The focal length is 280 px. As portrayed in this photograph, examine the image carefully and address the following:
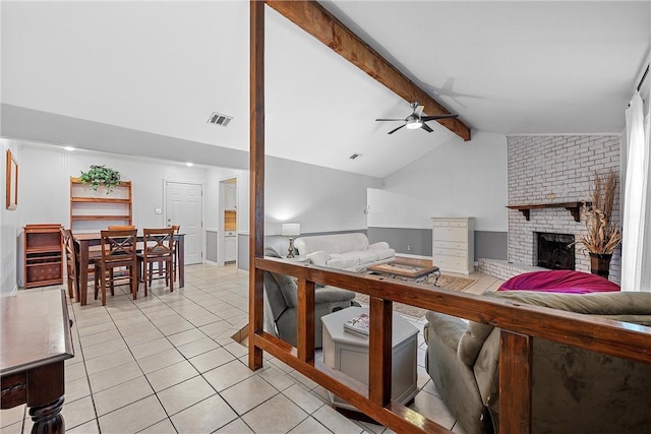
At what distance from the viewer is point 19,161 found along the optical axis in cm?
466

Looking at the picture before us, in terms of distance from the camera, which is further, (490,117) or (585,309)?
(490,117)

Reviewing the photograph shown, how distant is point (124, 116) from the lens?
3406 mm

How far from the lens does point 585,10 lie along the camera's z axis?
1.84 m

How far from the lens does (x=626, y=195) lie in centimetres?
303

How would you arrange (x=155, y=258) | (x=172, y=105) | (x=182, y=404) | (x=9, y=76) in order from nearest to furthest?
1. (x=182, y=404)
2. (x=9, y=76)
3. (x=172, y=105)
4. (x=155, y=258)

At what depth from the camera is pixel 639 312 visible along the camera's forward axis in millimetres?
1149

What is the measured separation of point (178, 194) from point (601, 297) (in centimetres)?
709

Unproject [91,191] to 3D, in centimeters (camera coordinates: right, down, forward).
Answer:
(-458, -50, 543)

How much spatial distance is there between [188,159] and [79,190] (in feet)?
9.54

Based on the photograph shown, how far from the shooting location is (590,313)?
3.77ft

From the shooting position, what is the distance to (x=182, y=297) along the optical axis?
3.99 metres

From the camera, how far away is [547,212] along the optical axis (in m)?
5.36

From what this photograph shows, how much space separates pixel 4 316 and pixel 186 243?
5.96 m

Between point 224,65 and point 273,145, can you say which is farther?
point 273,145

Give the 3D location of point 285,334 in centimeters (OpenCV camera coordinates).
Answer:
(-38, 111, 261)

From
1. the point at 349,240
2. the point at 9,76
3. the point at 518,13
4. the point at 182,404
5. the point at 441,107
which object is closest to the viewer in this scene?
the point at 182,404

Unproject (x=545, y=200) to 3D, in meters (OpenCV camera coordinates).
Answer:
(4.30, -0.32, 5.42)

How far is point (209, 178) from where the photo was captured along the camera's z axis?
6820 mm

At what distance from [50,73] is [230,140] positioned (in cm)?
208

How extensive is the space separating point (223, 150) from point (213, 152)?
0.54 ft

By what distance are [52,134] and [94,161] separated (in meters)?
2.69

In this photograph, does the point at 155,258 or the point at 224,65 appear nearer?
the point at 224,65
